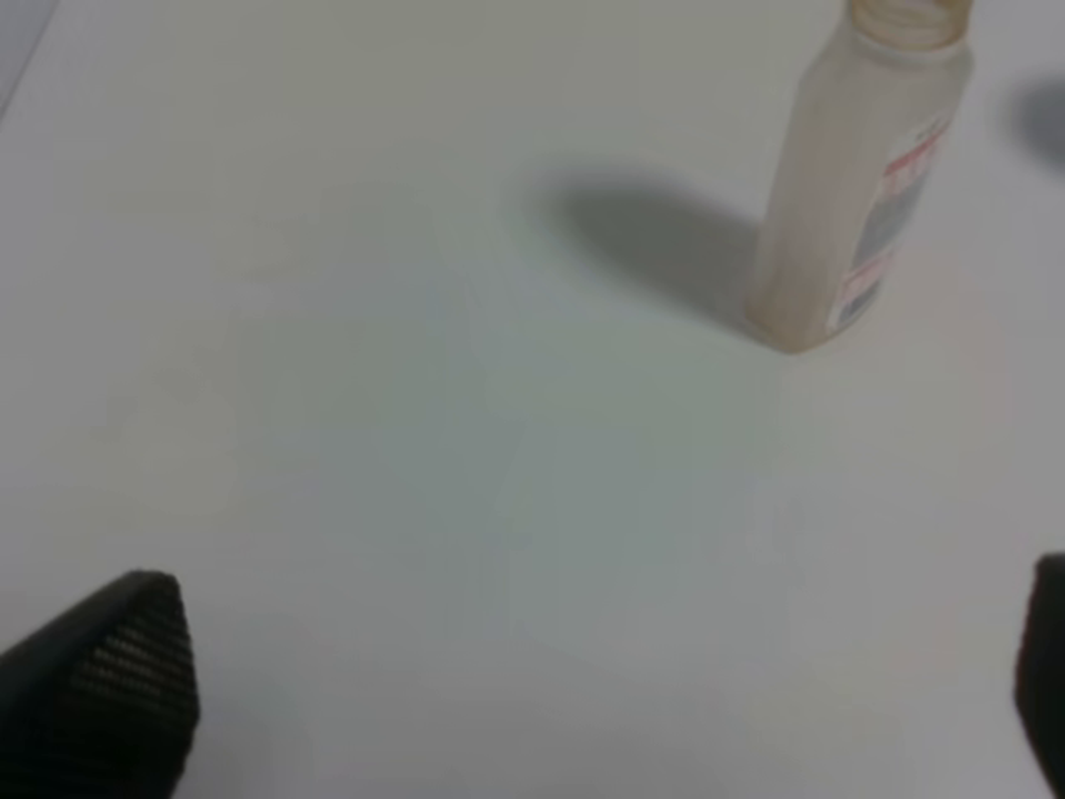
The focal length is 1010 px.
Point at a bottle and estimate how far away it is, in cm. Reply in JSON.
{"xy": [862, 182], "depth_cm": 34.1}
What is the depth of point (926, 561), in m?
0.352
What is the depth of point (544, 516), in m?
0.362
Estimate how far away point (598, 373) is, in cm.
40.6
